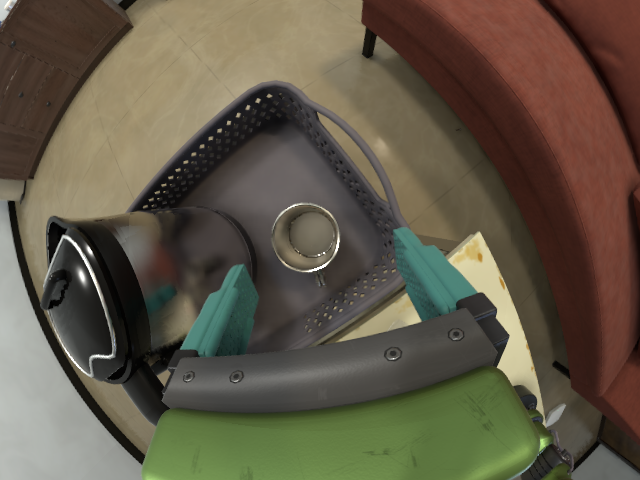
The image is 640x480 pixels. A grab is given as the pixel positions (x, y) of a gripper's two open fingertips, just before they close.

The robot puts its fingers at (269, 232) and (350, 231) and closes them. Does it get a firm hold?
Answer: Yes

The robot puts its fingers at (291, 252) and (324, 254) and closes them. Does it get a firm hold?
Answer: No

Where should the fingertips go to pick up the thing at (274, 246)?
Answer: [[294, 202], [330, 265]]

